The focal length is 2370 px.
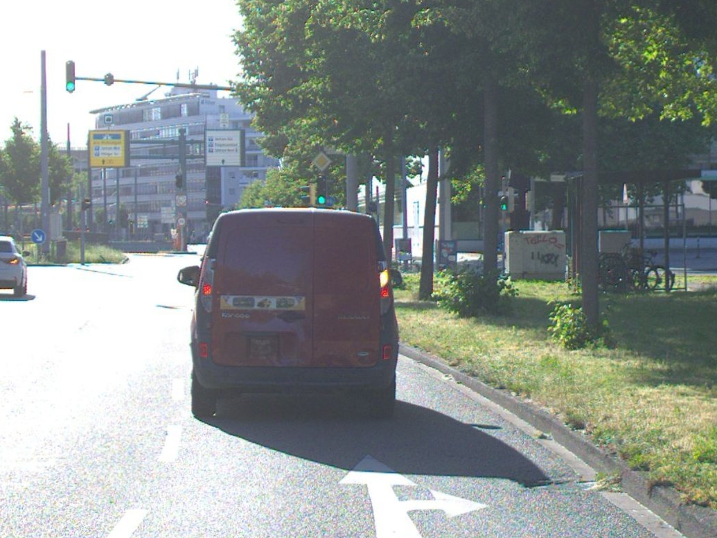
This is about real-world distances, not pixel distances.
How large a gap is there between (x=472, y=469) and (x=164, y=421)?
4.31 metres

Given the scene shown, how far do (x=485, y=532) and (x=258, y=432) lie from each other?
6.63 metres

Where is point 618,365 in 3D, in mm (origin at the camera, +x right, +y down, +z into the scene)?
(2847, 1055, 25963)

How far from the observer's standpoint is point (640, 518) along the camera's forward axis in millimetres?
14105

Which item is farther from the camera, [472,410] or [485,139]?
[485,139]

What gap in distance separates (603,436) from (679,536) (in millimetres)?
4717

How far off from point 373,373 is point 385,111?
3212 centimetres

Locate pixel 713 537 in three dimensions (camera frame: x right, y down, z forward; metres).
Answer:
(1.85, 1.39, 12.31)

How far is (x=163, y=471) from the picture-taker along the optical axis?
16305 millimetres

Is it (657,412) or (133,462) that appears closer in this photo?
(133,462)

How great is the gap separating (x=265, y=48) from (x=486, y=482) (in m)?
41.5

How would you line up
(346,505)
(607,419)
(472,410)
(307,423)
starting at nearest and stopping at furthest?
1. (346,505)
2. (607,419)
3. (307,423)
4. (472,410)

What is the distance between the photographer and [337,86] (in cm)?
4857

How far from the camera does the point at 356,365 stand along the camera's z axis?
19239mm

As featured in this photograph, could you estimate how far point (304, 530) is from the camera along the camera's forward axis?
43.2 feet

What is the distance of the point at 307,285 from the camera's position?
19253 mm

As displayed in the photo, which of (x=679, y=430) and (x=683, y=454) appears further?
(x=679, y=430)

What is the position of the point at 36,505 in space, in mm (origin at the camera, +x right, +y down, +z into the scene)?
(-1906, 1392, 14087)

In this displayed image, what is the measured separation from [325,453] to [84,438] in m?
2.10

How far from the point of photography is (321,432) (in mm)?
19709

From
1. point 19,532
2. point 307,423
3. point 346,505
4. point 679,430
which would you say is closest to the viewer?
point 19,532

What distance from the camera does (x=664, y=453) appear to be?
1596 centimetres

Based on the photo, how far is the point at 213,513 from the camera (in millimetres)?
13806
